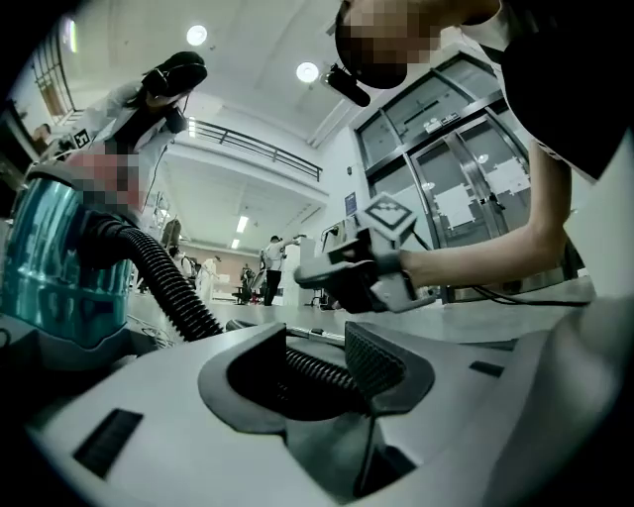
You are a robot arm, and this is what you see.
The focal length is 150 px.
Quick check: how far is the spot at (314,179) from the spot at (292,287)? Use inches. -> 115.2 inches
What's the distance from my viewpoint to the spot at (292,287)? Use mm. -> 3235 millimeters
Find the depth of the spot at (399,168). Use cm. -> 248.2 centimeters
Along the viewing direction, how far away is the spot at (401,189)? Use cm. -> 241.5 centimeters
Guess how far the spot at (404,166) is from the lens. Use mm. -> 2390 millimeters
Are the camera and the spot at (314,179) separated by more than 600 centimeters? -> no
